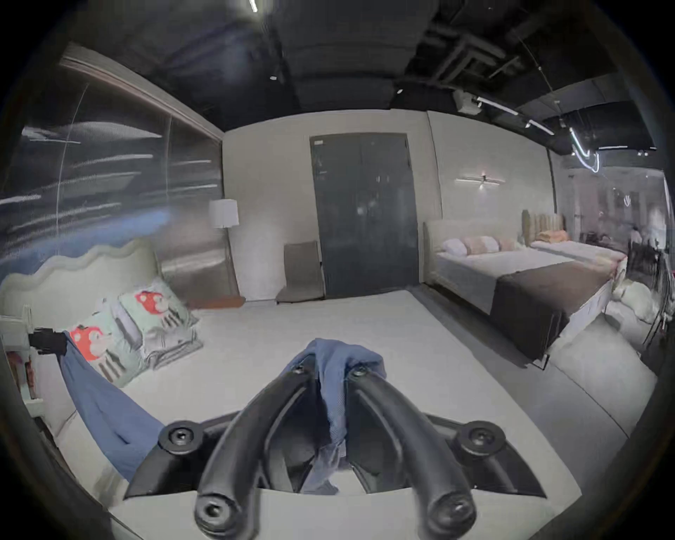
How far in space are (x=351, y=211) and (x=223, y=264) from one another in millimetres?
1949

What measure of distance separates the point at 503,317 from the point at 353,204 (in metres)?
2.274

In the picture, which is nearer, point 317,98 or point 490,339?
point 490,339

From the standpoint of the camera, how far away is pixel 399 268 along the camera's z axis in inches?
115.55

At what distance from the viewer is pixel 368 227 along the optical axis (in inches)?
109.58

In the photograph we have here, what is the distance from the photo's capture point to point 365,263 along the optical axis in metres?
2.896

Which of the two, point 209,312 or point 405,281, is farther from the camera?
point 405,281

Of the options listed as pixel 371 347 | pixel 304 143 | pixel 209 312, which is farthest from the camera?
pixel 304 143

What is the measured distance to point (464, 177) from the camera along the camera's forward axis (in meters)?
2.575

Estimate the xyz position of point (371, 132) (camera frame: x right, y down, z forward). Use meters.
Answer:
(0.502, -2.027, 2.451)

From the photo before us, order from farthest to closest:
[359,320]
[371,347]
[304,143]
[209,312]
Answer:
1. [304,143]
2. [209,312]
3. [359,320]
4. [371,347]

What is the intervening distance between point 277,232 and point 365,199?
4.349 feet

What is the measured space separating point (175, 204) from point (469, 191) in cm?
401.6

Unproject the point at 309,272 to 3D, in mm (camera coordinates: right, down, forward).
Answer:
(-289, 11, 2056)

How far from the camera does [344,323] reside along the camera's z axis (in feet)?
3.262

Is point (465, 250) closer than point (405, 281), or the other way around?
point (465, 250)

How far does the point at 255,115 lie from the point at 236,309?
293.6 centimetres

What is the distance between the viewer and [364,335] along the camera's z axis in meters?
0.854

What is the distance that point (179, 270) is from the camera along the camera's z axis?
162.6 cm

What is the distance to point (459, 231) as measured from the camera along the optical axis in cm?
256.3

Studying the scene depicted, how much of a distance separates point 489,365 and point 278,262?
2752mm

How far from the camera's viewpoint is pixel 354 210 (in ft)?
8.929

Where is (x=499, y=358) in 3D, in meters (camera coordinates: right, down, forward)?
(1.206, 0.648, 1.079)
